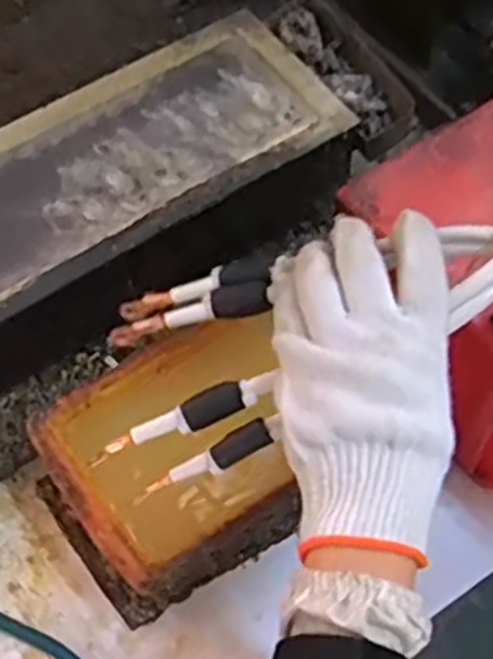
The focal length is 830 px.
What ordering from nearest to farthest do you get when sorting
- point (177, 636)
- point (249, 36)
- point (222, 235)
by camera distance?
point (177, 636)
point (222, 235)
point (249, 36)

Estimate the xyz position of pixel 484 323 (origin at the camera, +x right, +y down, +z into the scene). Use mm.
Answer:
(133, -2, 463)

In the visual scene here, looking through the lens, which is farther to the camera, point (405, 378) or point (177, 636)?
point (177, 636)

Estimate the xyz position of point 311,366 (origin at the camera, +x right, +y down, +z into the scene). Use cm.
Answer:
(2.9, 1.8, 37.2)

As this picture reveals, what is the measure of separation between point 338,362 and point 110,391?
0.19 m

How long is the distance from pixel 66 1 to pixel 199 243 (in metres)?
0.36

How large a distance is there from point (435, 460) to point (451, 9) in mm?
536

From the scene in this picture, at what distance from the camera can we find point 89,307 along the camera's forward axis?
563 millimetres

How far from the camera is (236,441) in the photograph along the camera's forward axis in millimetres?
409

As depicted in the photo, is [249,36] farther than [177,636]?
Yes

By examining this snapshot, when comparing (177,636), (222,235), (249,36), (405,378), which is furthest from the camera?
(249,36)

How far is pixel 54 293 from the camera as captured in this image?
53.1cm

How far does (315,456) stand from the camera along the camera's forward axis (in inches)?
14.35

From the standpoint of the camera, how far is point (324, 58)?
0.64m

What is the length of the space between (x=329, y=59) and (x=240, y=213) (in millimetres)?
151

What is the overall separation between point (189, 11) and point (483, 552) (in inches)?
21.01

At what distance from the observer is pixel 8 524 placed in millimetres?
527

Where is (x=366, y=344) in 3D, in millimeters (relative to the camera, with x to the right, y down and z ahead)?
(54, 8, 369)

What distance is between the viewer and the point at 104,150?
0.58 meters

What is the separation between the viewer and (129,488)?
0.47 meters

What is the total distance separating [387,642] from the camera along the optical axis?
316 mm

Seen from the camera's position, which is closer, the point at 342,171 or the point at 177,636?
the point at 177,636

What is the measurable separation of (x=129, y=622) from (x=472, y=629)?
89.6 centimetres
